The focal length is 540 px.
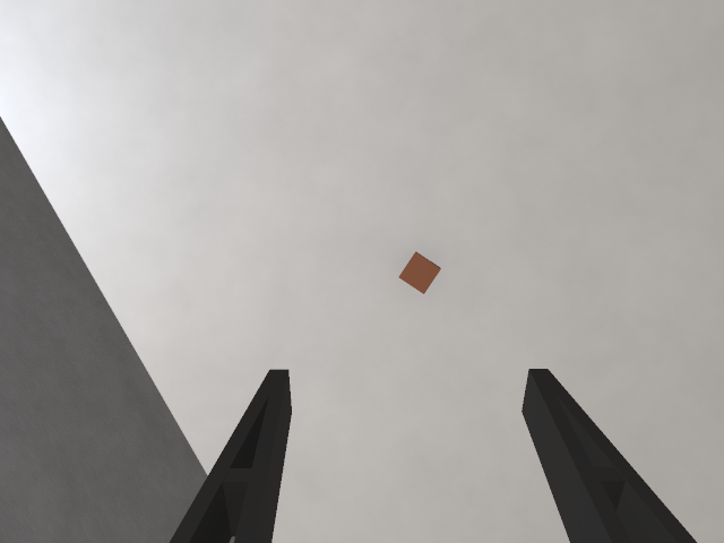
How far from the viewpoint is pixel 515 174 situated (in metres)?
0.421

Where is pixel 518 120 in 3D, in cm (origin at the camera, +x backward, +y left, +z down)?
(-41.8, -12.0, -11.6)

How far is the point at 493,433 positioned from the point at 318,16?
35.9 cm

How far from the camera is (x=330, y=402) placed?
447 mm

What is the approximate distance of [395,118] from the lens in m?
0.428

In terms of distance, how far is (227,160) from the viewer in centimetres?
44.4

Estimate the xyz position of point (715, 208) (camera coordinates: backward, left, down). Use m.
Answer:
(-0.407, -0.264, -0.047)

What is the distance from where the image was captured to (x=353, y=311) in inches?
17.34

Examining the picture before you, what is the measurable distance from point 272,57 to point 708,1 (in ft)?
1.080

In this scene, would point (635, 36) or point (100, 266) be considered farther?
point (100, 266)

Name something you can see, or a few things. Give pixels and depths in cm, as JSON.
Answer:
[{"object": "block", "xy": [420, 273], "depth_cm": 41.0}]

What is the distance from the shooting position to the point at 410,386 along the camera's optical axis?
17.29 inches

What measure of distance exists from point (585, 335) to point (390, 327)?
15.1cm

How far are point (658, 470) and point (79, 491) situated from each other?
650 mm

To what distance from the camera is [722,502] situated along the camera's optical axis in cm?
41.8

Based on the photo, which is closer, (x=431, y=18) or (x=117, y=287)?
(x=431, y=18)

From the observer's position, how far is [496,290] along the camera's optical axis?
427 millimetres
